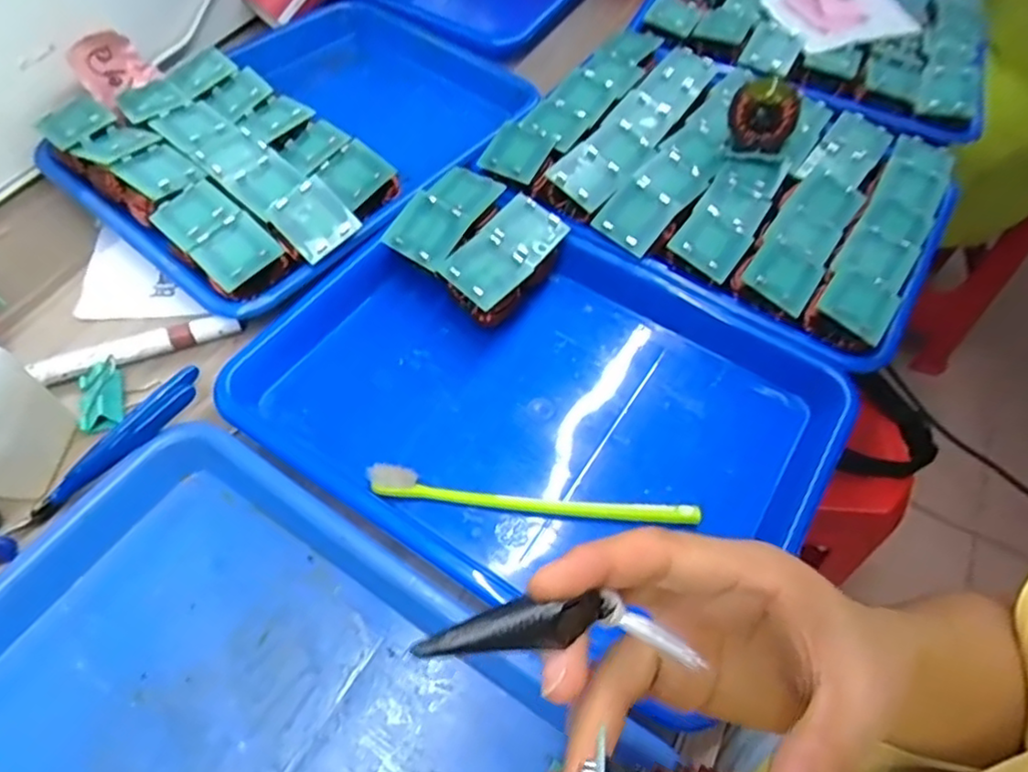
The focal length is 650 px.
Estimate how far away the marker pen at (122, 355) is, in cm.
41.0
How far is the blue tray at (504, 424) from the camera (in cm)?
40.6
